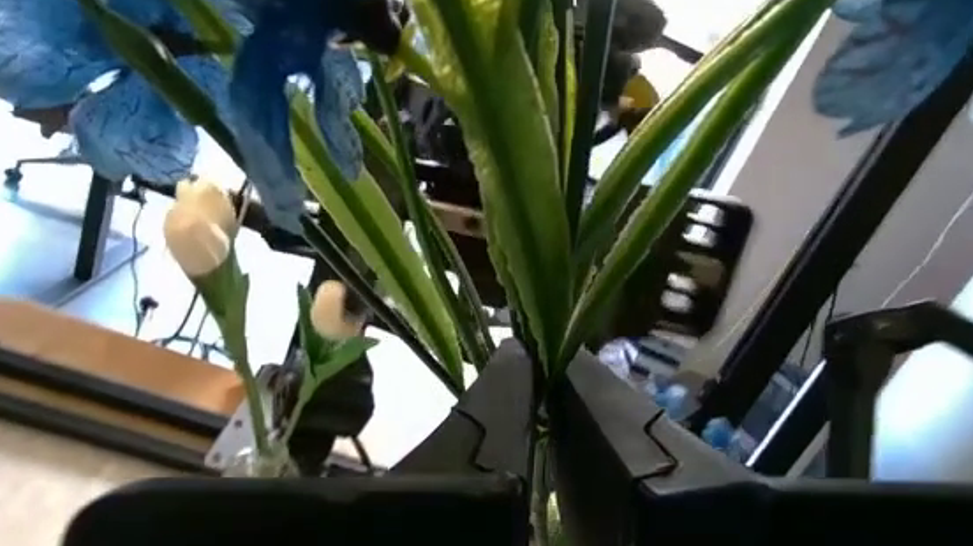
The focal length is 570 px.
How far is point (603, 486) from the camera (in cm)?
6.9
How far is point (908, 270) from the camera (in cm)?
309.6
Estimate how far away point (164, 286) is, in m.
2.14
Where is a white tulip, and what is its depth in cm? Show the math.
Pixel: (339, 326)
Opposite edges: (319, 286), (344, 336)
Span in the image = sqrt((344 - 319)**2 + (336 - 286)**2) = 56 px
True span ~ 3.7 cm
Depth = focal length * true span / span in the image = 570 * 3.7 / 56 = 37.7 cm
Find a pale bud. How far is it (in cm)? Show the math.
Pixel: (198, 242)
Opposite edges: (178, 261), (208, 220)
Span in the image = sqrt((208 - 178)**2 + (261 - 220)**2) = 51 px
True span ~ 3.2 cm
Depth = focal length * true span / span in the image = 570 * 3.2 / 51 = 35.8 cm
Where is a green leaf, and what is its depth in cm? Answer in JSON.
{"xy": [489, 90], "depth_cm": 8.1}
